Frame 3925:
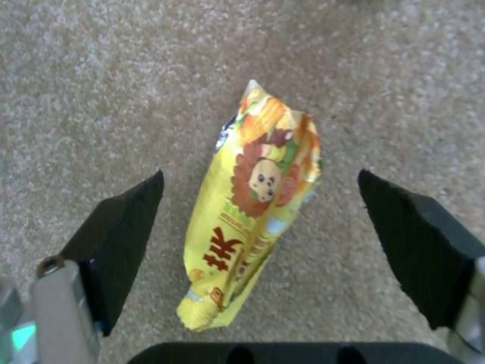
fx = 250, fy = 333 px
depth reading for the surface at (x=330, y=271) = 15.9 centimetres
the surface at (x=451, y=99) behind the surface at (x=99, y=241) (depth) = 8.0 centimetres
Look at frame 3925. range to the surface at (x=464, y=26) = 15.1 centimetres
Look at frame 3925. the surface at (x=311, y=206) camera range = 16.3 centimetres
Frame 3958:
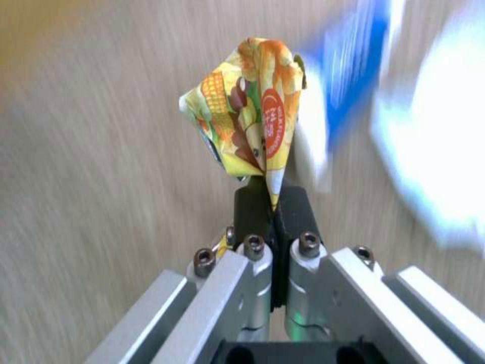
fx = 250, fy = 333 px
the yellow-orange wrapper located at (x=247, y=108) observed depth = 12.5 centimetres
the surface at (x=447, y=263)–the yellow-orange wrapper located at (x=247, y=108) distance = 18.7 centimetres
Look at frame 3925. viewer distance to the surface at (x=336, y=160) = 16.1 centimetres
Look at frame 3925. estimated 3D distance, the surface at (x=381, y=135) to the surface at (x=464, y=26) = 6.9 centimetres
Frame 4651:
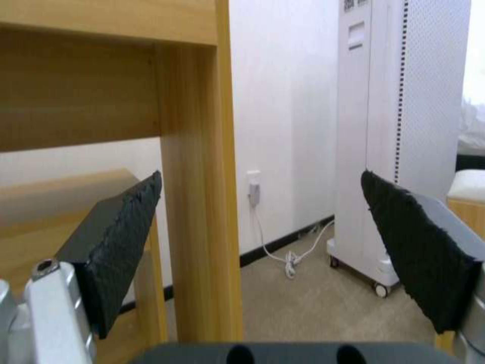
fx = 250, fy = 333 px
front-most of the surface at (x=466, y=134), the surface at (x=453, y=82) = The surface at (x=453, y=82)
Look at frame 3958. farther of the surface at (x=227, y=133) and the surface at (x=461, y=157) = The surface at (x=461, y=157)
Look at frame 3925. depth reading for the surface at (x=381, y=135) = 15.7 centimetres
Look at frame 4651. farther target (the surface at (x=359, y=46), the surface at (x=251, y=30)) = The surface at (x=251, y=30)
